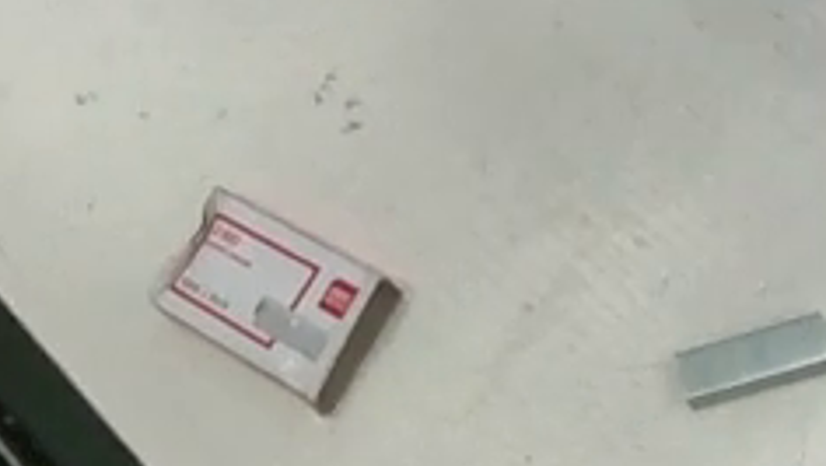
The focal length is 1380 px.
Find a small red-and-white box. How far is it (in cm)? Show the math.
Pixel: (271, 292)
Edges: (238, 354), (313, 236)
Size in pixels = √((313 - 238)² + (354 - 236)²) = 140 px
True size ≈ 3.9 cm
Distance from the camera = focal length × true size / size in pixels = 1380 × 3.9 / 140 = 38.4 cm
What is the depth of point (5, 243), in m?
0.447
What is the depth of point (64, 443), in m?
0.419
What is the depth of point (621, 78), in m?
0.370
